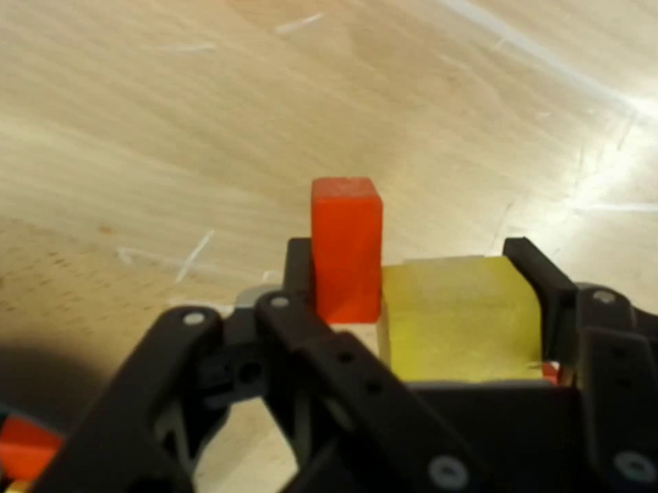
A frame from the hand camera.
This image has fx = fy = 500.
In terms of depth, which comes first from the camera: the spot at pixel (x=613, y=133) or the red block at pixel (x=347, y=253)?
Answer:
The red block at pixel (x=347, y=253).
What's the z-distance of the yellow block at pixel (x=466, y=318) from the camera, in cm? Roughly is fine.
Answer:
14 cm.
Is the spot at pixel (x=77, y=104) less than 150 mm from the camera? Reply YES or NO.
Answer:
NO.
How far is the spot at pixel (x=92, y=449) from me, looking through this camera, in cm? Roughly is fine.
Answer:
8 cm.
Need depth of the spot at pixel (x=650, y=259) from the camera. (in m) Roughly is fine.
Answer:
0.24 m.
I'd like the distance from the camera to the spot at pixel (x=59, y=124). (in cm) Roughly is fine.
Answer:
21 cm.
